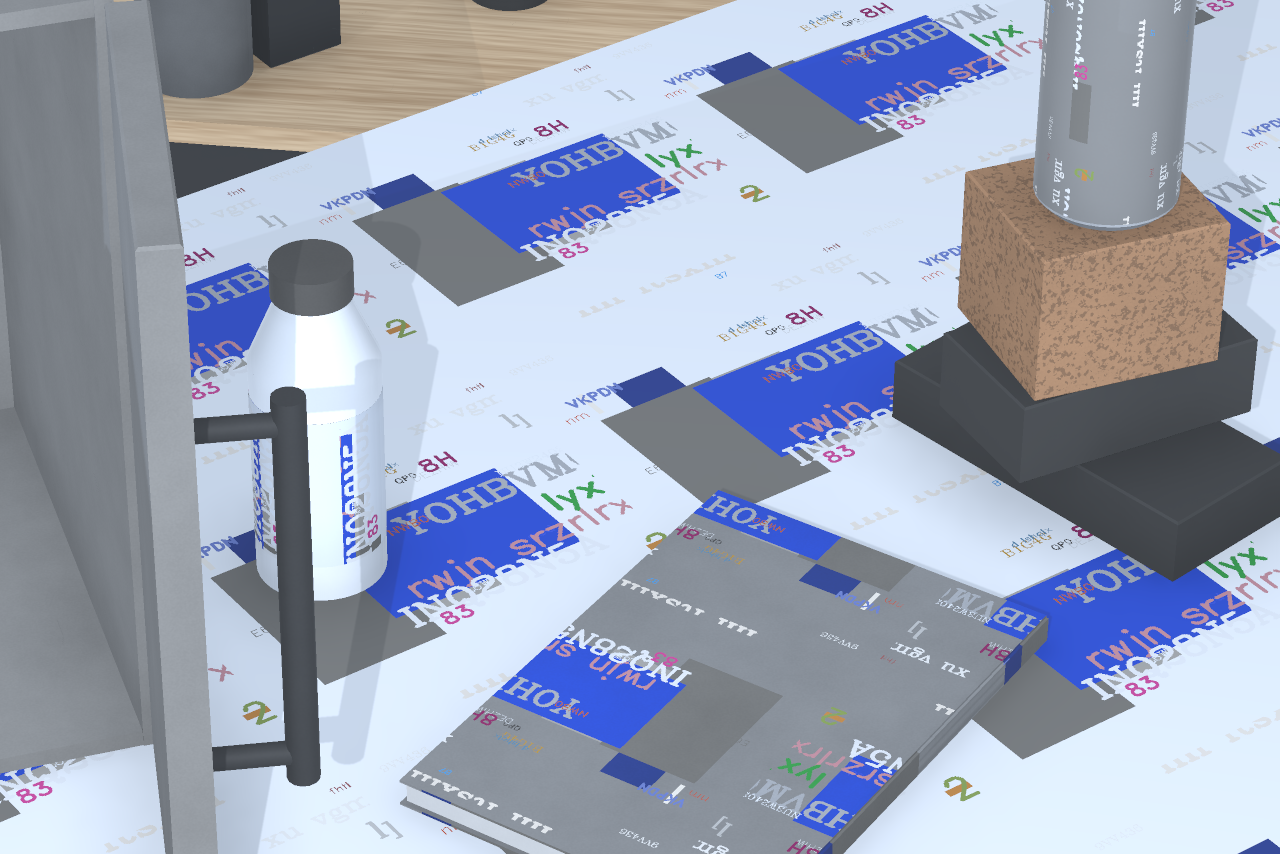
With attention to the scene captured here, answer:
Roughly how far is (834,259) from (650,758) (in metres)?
0.344

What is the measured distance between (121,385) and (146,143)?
0.559 ft

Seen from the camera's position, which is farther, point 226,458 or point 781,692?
point 226,458

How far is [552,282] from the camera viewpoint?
6.070 ft

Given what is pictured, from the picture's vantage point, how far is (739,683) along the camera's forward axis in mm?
1619

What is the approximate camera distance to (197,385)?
1.788 meters

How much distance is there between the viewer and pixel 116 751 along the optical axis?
5.256 feet

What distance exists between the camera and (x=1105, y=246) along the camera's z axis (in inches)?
64.93

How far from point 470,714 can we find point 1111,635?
23.5 centimetres

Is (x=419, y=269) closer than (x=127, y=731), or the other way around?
(x=127, y=731)

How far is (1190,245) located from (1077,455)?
0.092 metres

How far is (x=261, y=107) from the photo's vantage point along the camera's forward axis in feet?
9.067

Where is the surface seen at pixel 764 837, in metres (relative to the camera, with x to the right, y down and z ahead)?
(0.042, 0.138, 1.550)

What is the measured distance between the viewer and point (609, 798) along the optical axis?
1566mm

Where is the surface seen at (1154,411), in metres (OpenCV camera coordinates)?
(0.191, -0.006, 1.705)

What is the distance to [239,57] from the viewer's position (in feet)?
9.097
